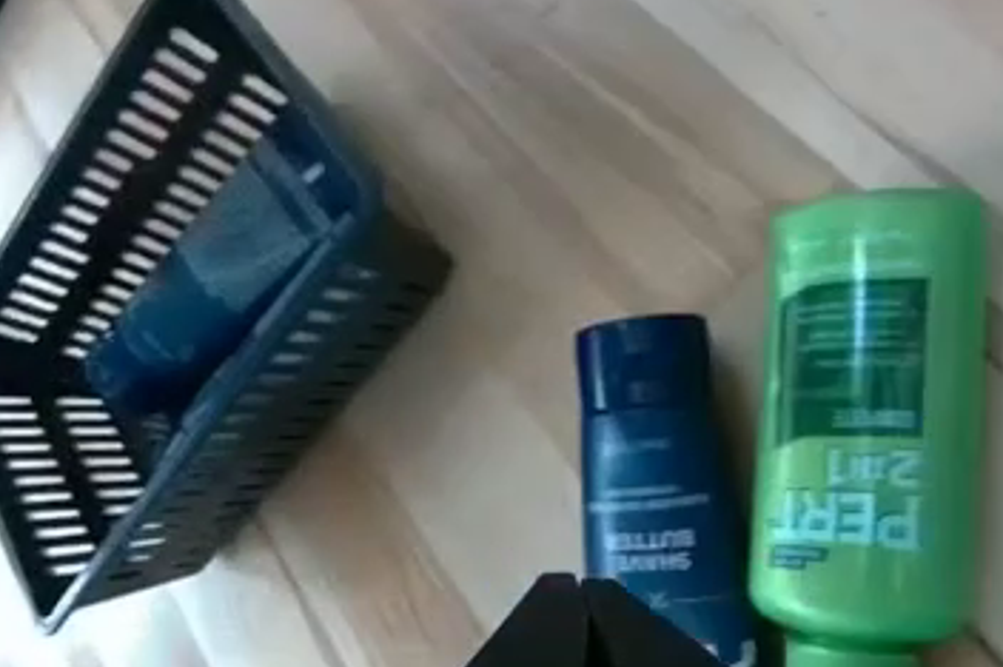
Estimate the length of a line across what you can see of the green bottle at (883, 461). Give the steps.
Real size ~ 3.9 cm
Edge pixels: (756, 454), (984, 468)
Apparent size = sqrt((984 - 756)**2 + (468 - 454)**2) = 228 px
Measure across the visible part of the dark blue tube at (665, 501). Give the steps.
Real size ~ 3.1 cm
Edge pixels: (583, 512), (735, 493)
Apparent size = sqrt((735 - 583)**2 + (512 - 493)**2) = 153 px
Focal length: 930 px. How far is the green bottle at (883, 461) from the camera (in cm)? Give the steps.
Depth = focal length * real size / apparent size = 930 * 3.9 / 228 = 15.9 cm
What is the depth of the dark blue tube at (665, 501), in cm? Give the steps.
Depth = focal length * real size / apparent size = 930 * 3.1 / 153 = 18.8 cm
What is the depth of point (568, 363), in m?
0.226
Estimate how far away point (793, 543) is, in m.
0.169
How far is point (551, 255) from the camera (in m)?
0.231
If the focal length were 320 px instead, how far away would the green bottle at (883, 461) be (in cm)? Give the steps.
Depth = focal length * real size / apparent size = 320 * 3.9 / 228 = 5.5 cm
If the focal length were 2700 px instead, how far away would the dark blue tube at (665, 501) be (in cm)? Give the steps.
Depth = focal length * real size / apparent size = 2700 * 3.1 / 153 = 54.7 cm
